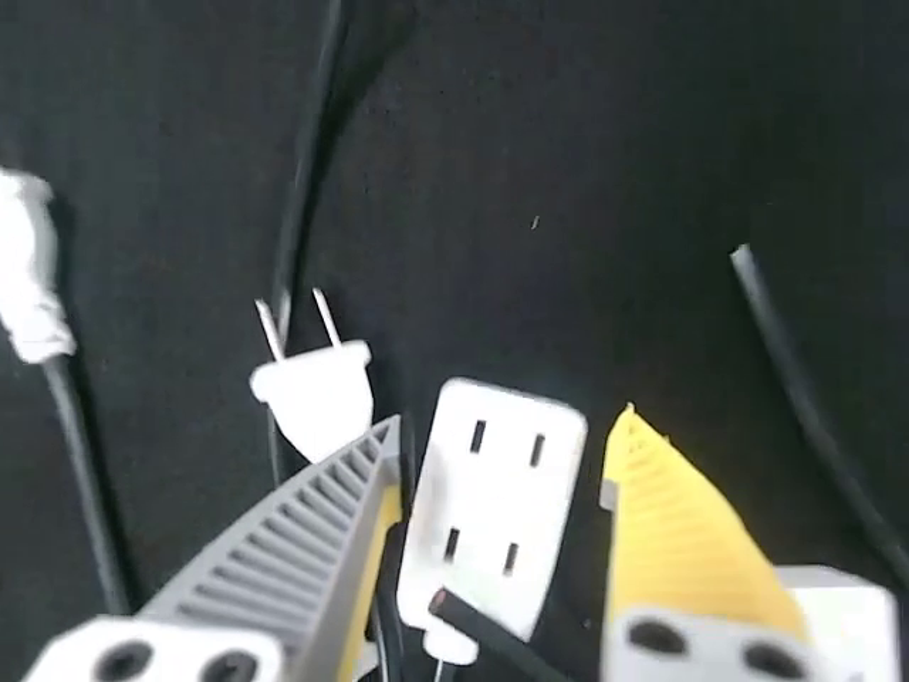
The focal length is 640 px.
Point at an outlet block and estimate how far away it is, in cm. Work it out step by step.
Position in the image: (490, 520)
Opposite edges: (412, 511), (560, 547)
Apparent span = √((560 - 412)² + (547 - 511)²) = 152 px
Physical span ≈ 3.2 cm
Distance = focal length × physical span / apparent span = 640 × 3.2 / 152 = 13.5 cm
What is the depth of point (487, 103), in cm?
14.1
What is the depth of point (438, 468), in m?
0.137
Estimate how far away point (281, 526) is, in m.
0.095
